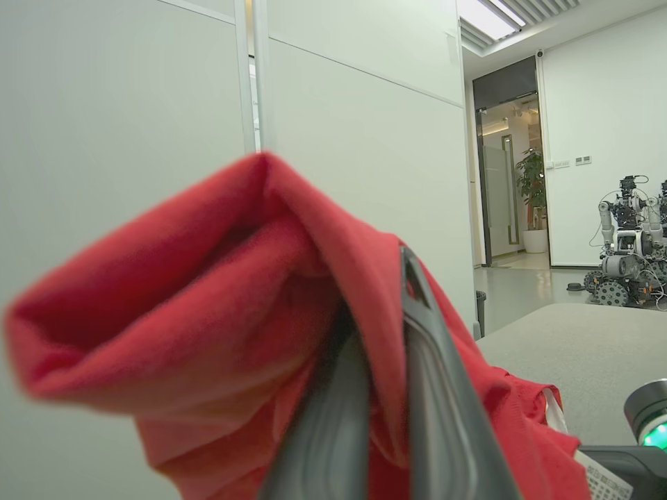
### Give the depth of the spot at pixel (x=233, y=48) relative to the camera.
0.851 m

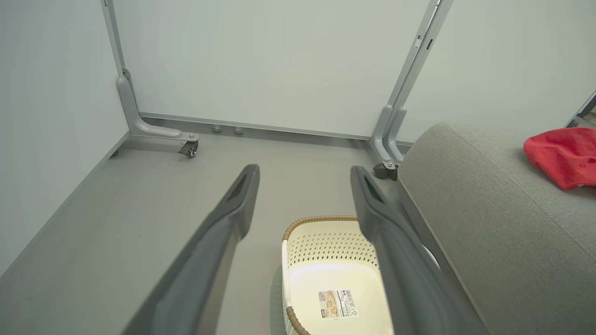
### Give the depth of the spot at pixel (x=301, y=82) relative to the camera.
0.834 m

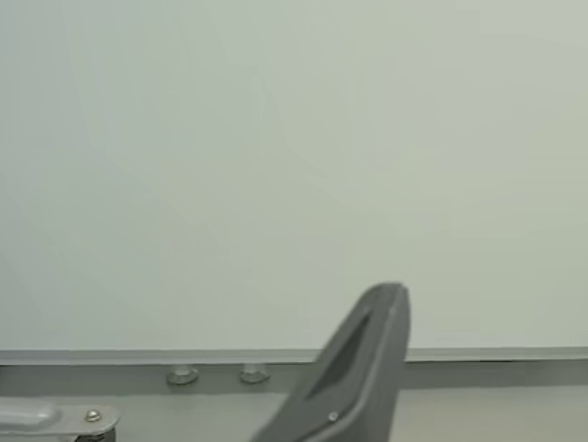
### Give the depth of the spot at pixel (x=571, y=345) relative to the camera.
0.918 m

